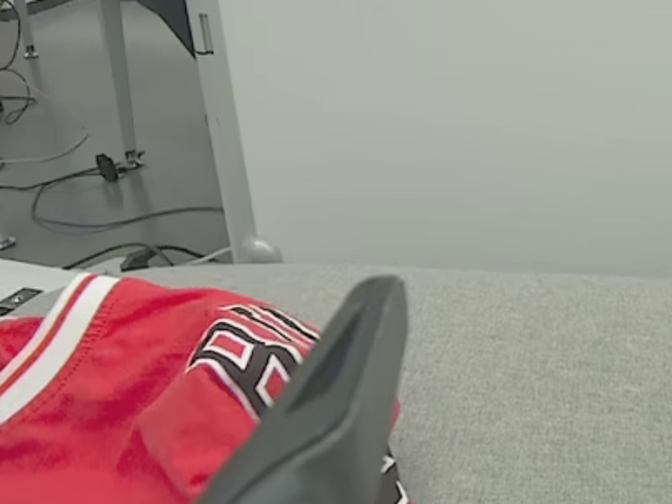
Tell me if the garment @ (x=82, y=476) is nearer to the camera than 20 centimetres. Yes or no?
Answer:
No.
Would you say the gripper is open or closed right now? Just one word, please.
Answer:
Closed
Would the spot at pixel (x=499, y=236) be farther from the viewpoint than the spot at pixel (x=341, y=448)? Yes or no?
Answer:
Yes.
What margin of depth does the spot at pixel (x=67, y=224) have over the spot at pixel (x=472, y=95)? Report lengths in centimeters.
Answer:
About 88.3 centimetres.
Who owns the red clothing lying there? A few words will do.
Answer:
Can't tell from the photo.
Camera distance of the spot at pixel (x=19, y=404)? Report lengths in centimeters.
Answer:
About 33.7 centimetres.
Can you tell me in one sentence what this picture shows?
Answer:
A dark gripper reaches over a red garment with white stripes and black-and-white lettering, lying on a grey fabric surface, with a pale panel behind it and cables on the floor to the left.
